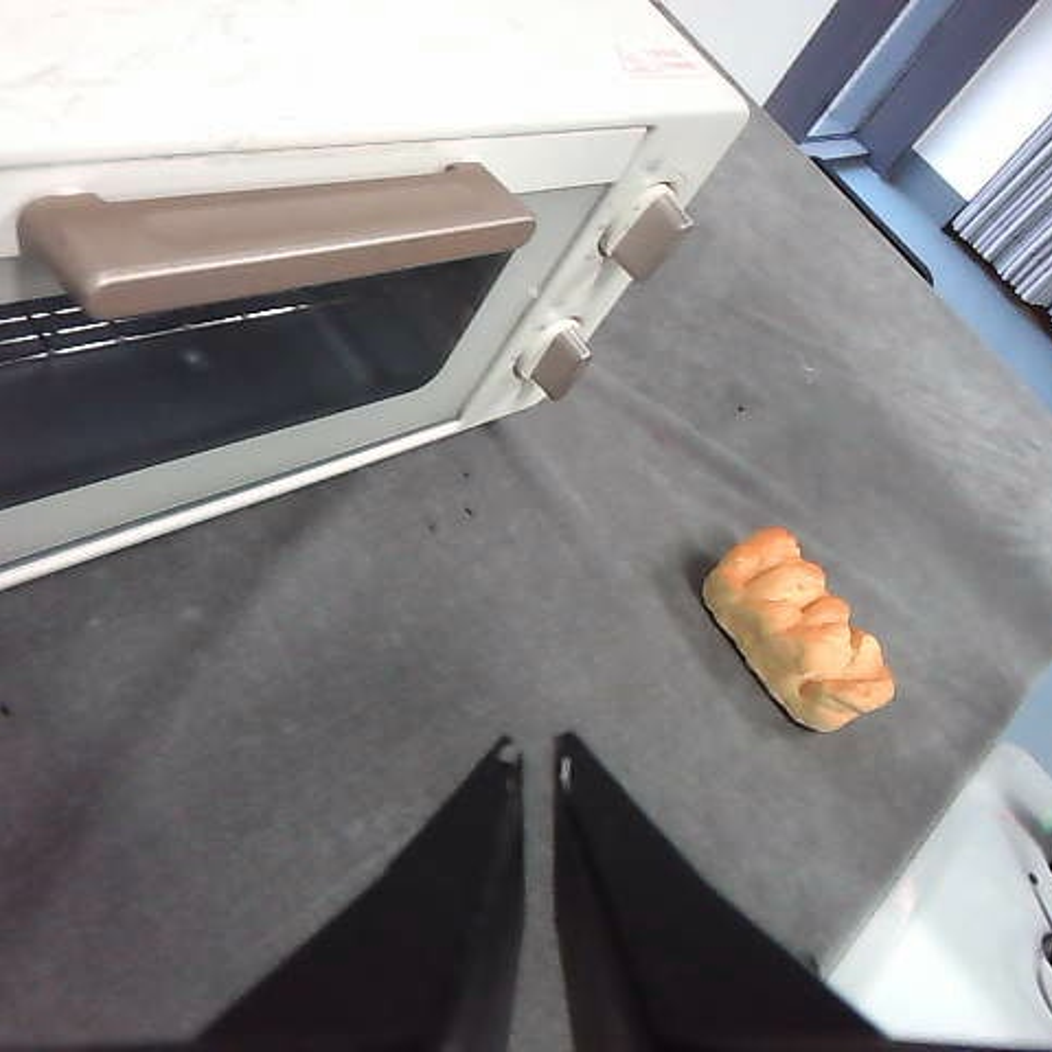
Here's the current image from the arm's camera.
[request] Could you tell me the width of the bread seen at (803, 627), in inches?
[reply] ~2.3 in
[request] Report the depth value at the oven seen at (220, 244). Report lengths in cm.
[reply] ~21.5 cm
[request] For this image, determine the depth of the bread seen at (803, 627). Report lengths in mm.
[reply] ~483 mm
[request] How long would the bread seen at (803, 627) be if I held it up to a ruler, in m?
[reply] ~0.103 m
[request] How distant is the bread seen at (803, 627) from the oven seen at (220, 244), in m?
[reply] ~0.350 m
